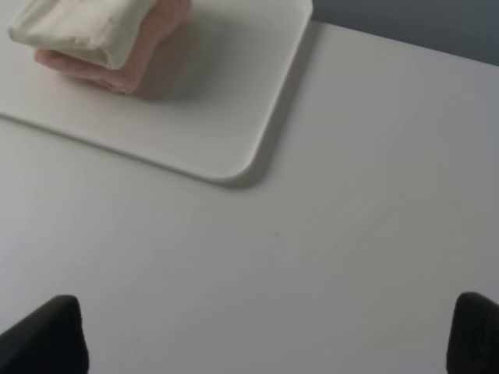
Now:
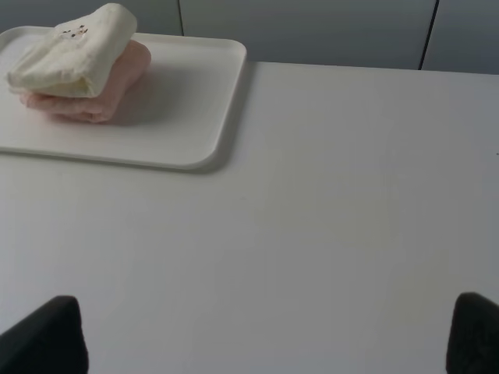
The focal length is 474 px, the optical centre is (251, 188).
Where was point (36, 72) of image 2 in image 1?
[44, 34]
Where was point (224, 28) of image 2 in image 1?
out of view
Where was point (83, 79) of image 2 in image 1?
[101, 50]
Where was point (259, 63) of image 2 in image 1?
[326, 25]
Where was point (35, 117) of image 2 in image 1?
[46, 72]
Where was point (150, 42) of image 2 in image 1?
out of view
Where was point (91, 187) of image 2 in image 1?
[104, 190]
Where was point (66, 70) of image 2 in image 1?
[81, 38]
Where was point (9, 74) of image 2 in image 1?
[11, 29]
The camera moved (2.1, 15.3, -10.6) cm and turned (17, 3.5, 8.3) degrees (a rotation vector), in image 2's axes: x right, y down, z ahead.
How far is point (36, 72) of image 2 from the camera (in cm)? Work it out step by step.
Same point in image 1: (44, 34)
Lens distortion: small
Corrected for the turn = (44, 34) rotated by (-17, -3.5, -8.3) degrees = (8, 210)
Parallax in y = 210 - 72 = 138 px
Pixels from centre = 210 - 188 = 22 px
Depth = (focal length * move down - pixels from centre * move ahead) / parallax = (474 * 15.3 - 22 * (-10.6)) / 138 = (7252.2 - (-233.2)) / 138 = 7485.4 / 138 = 54.2 cm
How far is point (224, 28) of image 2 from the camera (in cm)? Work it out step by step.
Same point in image 1: out of view, so can't triangulate
Estimated depth ≈ 77.4 cm
